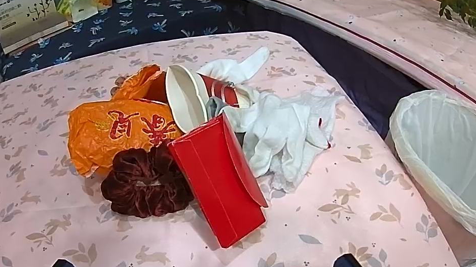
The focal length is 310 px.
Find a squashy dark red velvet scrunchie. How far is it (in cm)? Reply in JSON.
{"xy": [143, 184], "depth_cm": 27.1}
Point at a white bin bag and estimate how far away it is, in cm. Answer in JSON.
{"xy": [444, 152], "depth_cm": 40.9}
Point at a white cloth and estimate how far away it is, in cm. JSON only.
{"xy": [287, 132], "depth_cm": 29.4}
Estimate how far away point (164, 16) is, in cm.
77.8
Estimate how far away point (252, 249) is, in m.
0.252
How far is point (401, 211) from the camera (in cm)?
25.7
